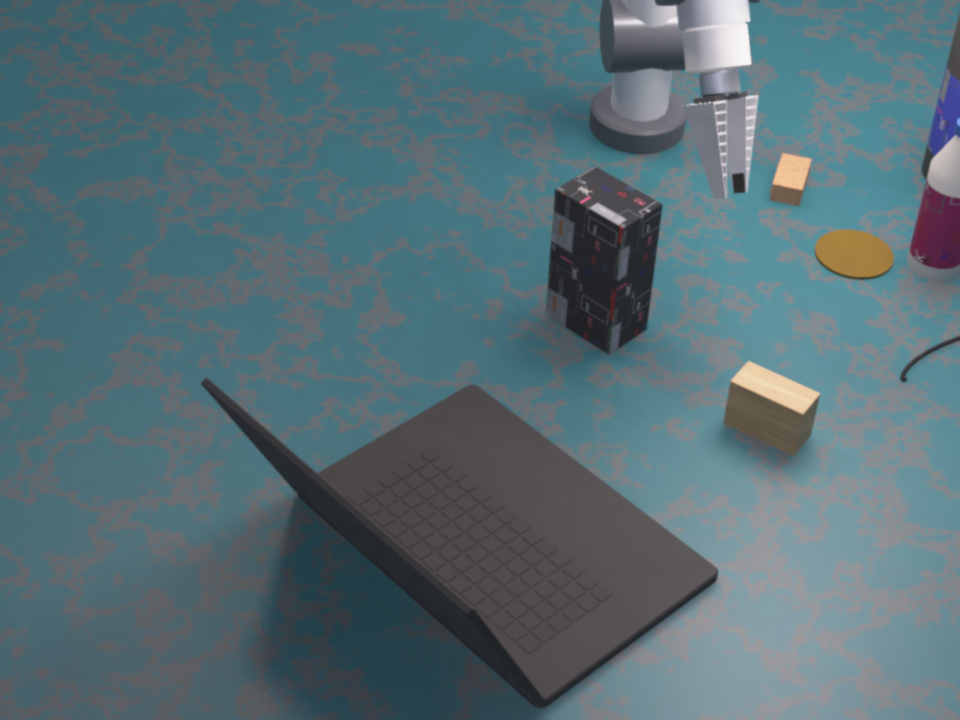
The distance separating the coaster at pixel (854, 254) and the laptop at pixel (499, 538) is roughly two feet.
The laptop at pixel (499, 538) appears at a camera distance of six feet.
The distance between the lens and the coaster at pixel (854, 254) is seven feet.
The real-world distance between the box at pixel (602, 259) and the point at (547, 522) is approximately one foot.
Along the camera's viewing axis, the point at (565, 310) is six feet out.
The camera's distance to the point at (547, 522) comes out to six feet.
Looking through the camera, the box at pixel (602, 259) is about six feet away.
The camera depth at the point at (497, 430) is six feet.
